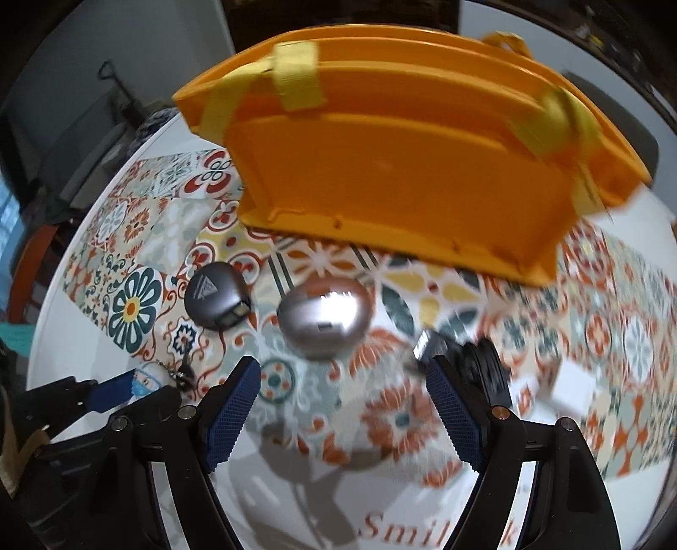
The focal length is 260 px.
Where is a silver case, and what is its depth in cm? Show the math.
Pixel: (326, 315)
Opposite edges: (283, 336), (370, 298)
Apparent size = sqrt((370 - 283)^2 + (336 - 298)^2) = 95 px
Real size ≈ 6.2 cm
Distance from the camera = focal length * real size / apparent size = 260 * 6.2 / 95 = 17.0 cm
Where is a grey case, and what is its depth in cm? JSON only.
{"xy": [214, 294], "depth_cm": 17.5}
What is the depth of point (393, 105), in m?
0.10
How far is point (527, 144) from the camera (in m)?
0.08
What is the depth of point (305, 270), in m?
0.21
